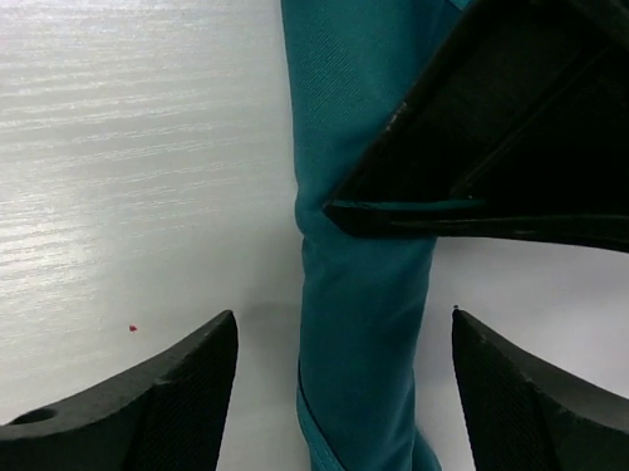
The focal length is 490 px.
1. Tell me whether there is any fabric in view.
Yes, there is.
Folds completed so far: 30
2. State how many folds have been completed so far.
So far, 30 folds have been completed.
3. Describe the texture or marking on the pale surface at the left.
Fine, streaky grain lines
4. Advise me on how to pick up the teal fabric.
Pinch it gently between the fingers and lift slowly so it doesn't slip or snag.
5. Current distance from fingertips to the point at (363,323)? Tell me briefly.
Something like 0.7 centimeters.
